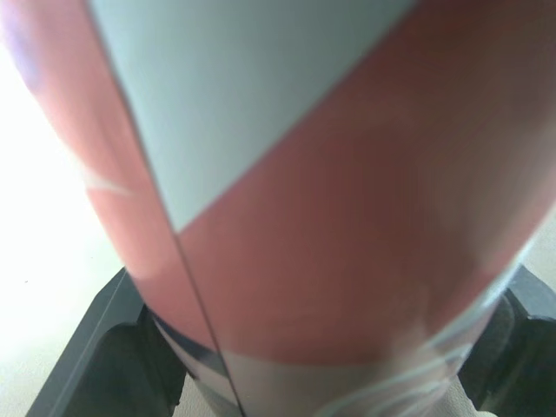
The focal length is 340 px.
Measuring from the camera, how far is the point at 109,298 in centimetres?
6.4

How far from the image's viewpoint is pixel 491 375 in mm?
63

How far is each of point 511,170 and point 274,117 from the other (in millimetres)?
33

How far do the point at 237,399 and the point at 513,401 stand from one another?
5.0cm

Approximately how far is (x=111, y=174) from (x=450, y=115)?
0.047 m

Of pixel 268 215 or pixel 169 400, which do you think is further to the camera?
pixel 169 400

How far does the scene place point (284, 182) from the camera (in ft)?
0.141

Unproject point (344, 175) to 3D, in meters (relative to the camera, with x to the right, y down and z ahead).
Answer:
(0.008, -0.004, 0.042)

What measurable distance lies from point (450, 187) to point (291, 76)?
25 millimetres

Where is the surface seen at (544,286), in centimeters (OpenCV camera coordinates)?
(4.7, 1.4, 6.0)

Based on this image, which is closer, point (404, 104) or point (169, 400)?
point (404, 104)

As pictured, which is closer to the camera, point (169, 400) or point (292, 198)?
point (292, 198)

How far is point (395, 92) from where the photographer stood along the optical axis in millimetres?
39

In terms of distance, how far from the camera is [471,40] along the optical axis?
37 millimetres

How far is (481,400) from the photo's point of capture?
6.5 centimetres

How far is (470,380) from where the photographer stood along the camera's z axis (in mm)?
67

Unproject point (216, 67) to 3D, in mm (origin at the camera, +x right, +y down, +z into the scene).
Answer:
(-7, -16, 39)

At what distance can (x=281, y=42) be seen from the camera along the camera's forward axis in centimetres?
3.7

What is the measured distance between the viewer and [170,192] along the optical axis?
47 mm
